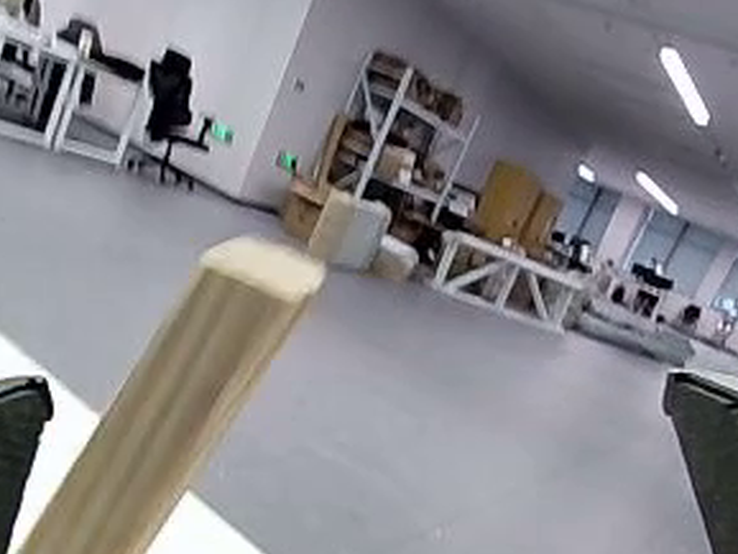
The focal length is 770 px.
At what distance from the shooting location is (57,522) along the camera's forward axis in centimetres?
12.8

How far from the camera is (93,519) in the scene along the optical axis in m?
0.127

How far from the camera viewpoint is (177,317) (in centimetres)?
12.4

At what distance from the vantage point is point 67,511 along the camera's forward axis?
0.127 meters

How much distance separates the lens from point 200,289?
12.3 cm

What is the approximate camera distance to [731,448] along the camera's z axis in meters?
0.084

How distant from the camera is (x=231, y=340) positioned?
123mm

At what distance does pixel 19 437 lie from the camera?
0.294ft

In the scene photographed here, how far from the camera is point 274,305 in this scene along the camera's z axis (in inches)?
4.80
